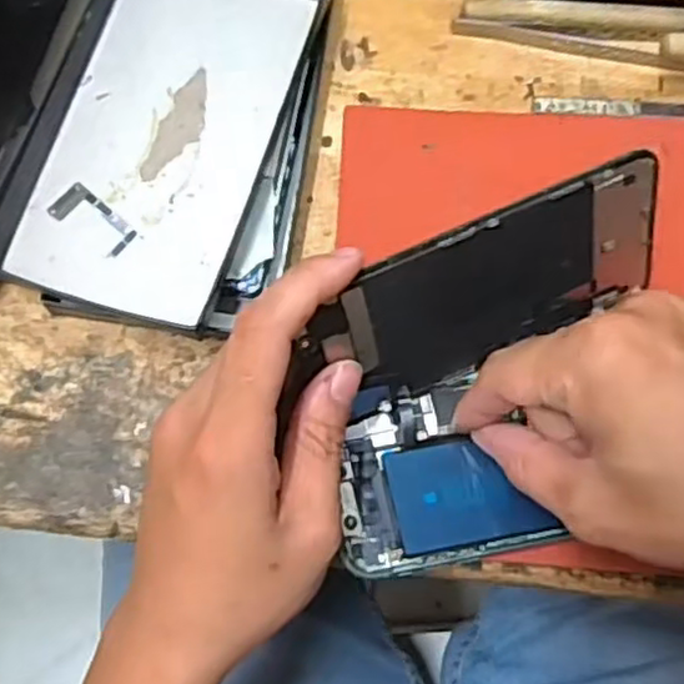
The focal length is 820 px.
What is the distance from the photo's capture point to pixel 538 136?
0.39 m

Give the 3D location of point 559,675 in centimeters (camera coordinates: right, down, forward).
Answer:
(13.2, 20.2, 49.4)

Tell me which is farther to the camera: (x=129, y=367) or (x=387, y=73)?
(x=387, y=73)

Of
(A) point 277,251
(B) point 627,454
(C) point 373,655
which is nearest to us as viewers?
(B) point 627,454

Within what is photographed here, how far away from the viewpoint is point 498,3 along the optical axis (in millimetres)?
407

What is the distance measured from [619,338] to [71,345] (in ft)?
0.75

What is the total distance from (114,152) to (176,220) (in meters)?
0.04

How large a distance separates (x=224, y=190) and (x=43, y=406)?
123 millimetres

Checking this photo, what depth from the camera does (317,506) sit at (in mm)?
292

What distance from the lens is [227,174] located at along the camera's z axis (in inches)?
14.36

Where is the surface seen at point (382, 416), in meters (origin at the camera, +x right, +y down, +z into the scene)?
(0.017, 0.031, 0.342)

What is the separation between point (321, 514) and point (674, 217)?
21.4 cm

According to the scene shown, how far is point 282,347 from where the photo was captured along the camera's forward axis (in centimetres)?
27.0

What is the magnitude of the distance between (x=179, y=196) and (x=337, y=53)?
0.11 m

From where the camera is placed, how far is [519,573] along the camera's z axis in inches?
13.21

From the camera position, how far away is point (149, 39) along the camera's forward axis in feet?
1.26

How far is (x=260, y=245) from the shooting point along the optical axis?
36.1 centimetres

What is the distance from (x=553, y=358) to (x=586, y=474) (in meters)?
0.04

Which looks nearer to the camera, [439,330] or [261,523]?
[261,523]

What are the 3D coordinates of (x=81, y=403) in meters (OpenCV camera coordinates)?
(-0.114, 0.027, 0.351)

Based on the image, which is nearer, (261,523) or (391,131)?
(261,523)

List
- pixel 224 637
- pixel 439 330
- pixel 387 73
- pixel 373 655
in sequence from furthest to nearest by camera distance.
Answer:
1. pixel 373 655
2. pixel 387 73
3. pixel 439 330
4. pixel 224 637

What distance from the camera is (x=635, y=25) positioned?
1.334ft
